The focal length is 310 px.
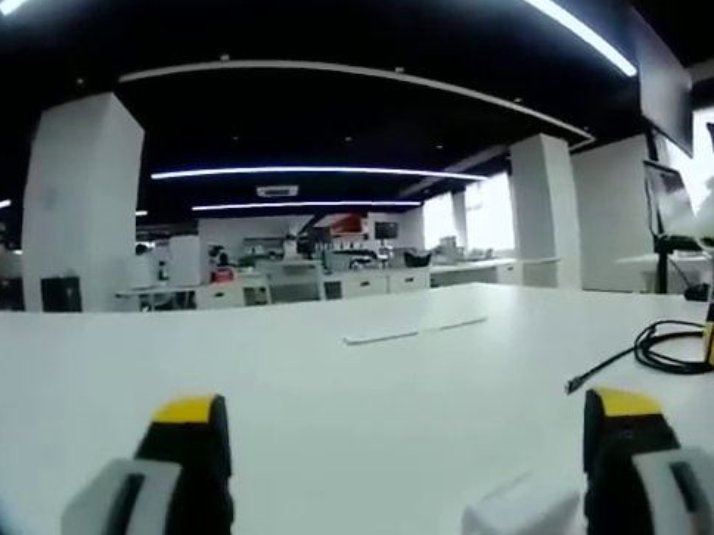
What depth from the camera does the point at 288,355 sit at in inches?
19.23

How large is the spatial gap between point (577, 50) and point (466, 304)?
10.345 feet

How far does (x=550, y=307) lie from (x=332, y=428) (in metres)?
0.63

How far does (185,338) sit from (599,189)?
5805 mm

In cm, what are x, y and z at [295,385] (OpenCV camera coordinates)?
(-7.8, 14.4, 35.9)

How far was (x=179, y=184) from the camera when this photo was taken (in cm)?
506.4

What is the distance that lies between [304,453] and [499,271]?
3.36 metres

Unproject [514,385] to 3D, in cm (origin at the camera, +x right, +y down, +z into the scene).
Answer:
(16.4, 13.0, 28.6)

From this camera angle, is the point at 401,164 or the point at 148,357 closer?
the point at 148,357

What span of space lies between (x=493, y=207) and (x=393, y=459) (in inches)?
238.54

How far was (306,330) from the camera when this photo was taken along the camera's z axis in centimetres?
68.1

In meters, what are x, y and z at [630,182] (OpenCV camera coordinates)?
(4.305, -1.350, 3.377)

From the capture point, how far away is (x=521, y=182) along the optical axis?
14.236 feet

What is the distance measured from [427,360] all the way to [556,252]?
434.9cm

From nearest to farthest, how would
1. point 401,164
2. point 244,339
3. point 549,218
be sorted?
1. point 244,339
2. point 549,218
3. point 401,164

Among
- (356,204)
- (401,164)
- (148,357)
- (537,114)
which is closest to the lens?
(148,357)

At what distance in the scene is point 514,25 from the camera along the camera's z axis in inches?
72.80

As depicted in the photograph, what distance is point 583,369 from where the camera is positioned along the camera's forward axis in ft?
0.91

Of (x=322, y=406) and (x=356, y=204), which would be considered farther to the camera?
(x=356, y=204)

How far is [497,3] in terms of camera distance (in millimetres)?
1620

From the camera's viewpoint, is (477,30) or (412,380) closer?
(412,380)

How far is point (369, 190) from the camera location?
5936 millimetres

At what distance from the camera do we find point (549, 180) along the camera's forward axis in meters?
3.81
